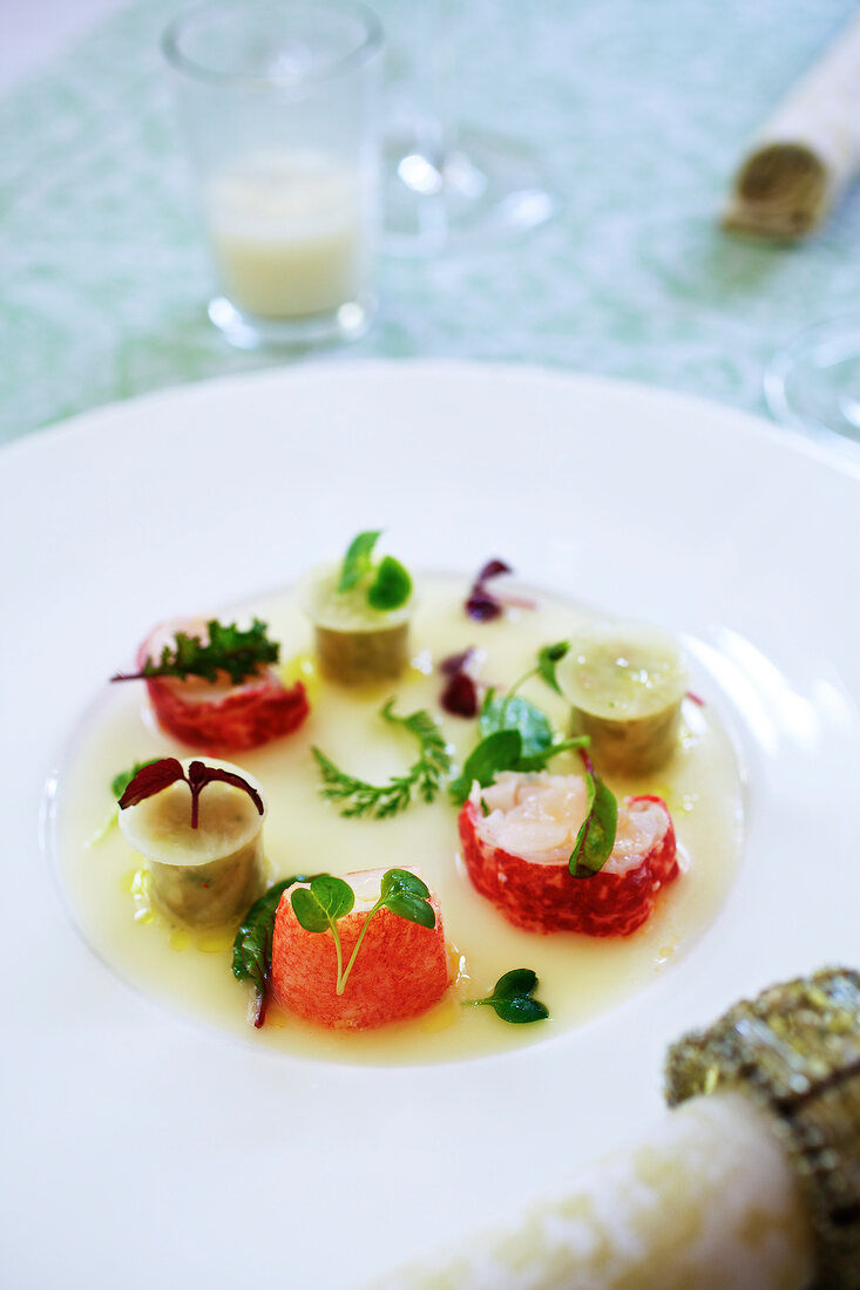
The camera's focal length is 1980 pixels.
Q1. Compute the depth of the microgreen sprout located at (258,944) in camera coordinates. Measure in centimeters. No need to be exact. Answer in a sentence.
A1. The estimated depth of the microgreen sprout located at (258,944) from the camera is 35 cm.

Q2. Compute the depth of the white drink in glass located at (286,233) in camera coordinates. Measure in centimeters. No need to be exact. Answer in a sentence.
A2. The estimated depth of the white drink in glass located at (286,233) from the camera is 51 cm.

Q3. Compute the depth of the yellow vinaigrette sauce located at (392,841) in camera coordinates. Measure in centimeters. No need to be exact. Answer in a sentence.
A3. The estimated depth of the yellow vinaigrette sauce located at (392,841) from the camera is 37 cm.

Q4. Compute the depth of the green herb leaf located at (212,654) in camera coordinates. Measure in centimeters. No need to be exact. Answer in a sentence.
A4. The estimated depth of the green herb leaf located at (212,654) from the camera is 39 cm.

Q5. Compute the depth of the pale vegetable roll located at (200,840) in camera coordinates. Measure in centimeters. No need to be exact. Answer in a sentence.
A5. The estimated depth of the pale vegetable roll located at (200,840) from the camera is 35 cm.

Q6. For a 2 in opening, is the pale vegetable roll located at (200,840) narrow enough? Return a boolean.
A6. True

